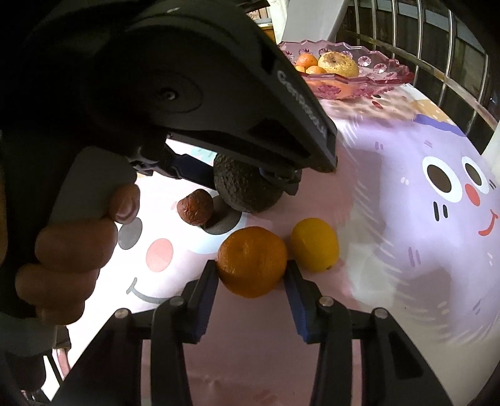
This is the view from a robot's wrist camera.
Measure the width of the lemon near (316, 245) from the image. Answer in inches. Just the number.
1.2
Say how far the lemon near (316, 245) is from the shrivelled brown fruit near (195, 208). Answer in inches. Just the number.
3.8
